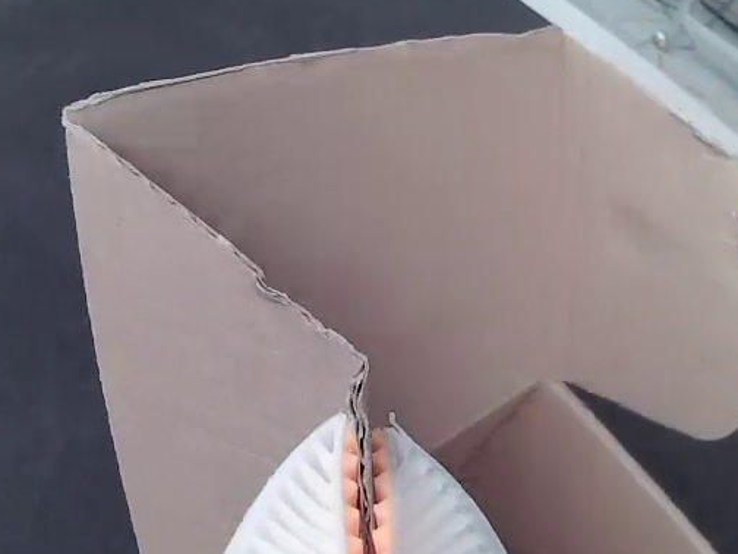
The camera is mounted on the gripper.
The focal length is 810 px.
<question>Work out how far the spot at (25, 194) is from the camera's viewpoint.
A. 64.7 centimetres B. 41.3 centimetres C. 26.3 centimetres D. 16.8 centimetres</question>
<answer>B. 41.3 centimetres</answer>
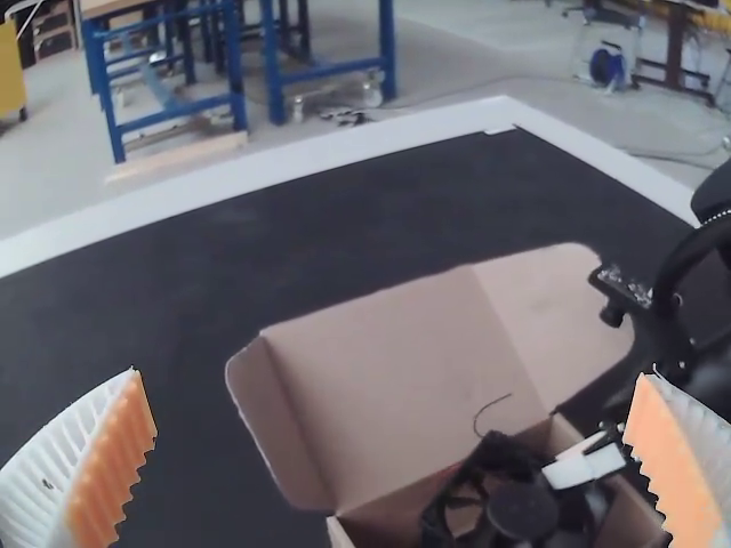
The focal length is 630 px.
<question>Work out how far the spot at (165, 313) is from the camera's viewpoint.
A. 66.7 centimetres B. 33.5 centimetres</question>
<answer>A. 66.7 centimetres</answer>
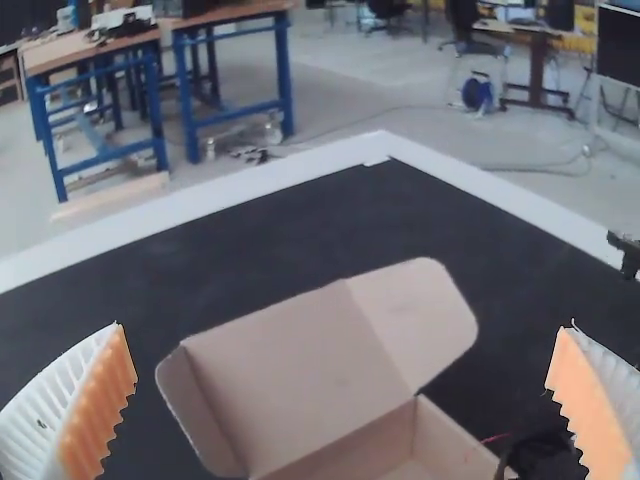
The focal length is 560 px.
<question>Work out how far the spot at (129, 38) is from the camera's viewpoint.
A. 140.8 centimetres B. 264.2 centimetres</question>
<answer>B. 264.2 centimetres</answer>
